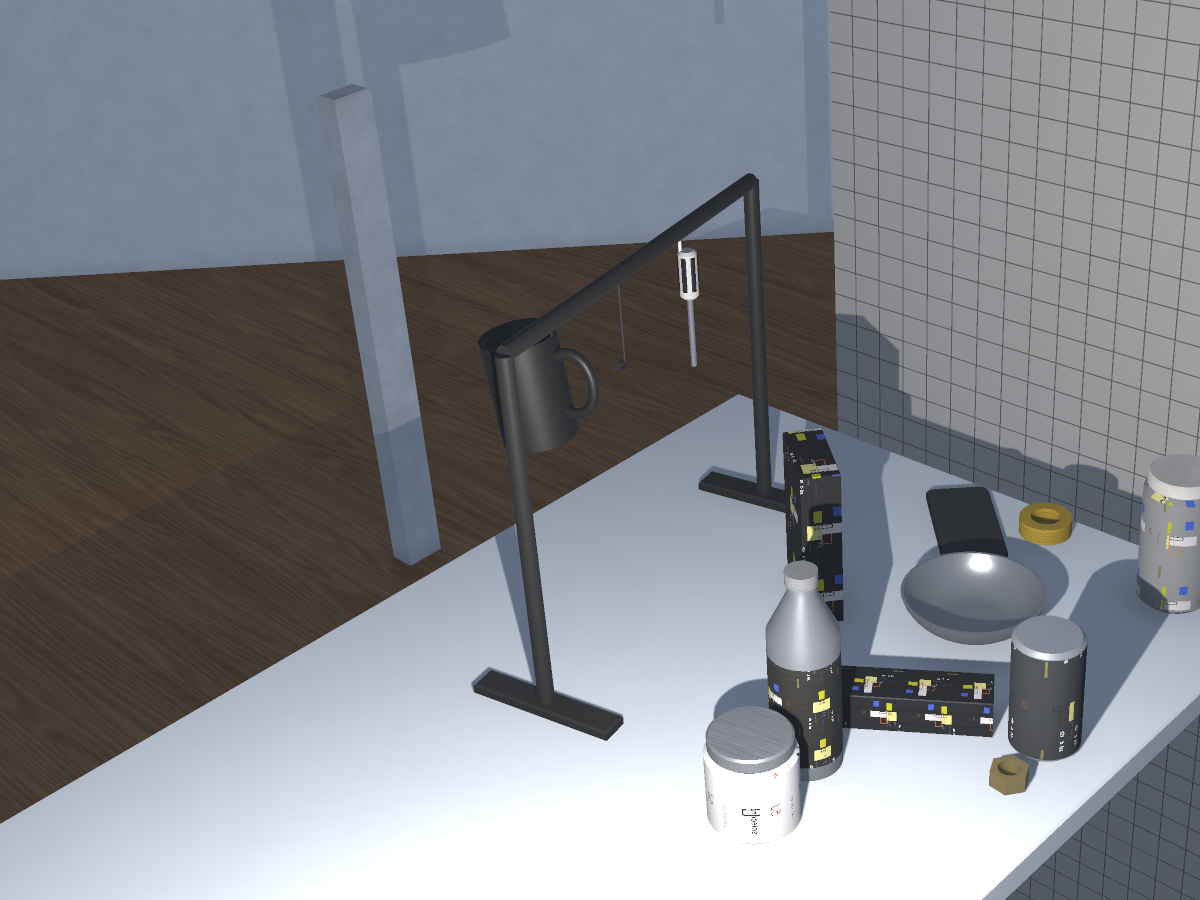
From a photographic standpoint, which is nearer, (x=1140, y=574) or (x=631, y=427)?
(x=1140, y=574)

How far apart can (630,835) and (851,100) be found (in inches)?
41.24

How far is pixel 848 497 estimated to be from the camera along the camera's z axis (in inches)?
81.04

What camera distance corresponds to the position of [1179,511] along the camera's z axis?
175.0 cm

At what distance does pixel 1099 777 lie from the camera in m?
1.616

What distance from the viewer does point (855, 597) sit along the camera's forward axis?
1887 millimetres

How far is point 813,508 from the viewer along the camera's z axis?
1.781 meters

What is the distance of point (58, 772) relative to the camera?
10.217 feet

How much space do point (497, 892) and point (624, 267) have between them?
0.583 meters

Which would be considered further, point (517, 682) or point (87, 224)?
point (87, 224)

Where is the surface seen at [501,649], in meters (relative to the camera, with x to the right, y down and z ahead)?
(-0.102, 0.206, 1.860)

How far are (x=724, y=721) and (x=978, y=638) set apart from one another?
0.320 m

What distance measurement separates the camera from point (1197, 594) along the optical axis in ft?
5.905

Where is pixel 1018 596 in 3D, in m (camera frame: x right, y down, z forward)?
(0.428, 0.150, 1.840)

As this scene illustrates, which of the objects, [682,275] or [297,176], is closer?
[682,275]

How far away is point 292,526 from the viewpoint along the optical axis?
12.321ft

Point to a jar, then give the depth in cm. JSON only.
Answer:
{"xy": [752, 775], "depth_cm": 153.7}

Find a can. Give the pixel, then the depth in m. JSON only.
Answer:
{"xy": [1047, 688], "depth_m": 1.594}

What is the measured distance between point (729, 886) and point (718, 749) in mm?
116
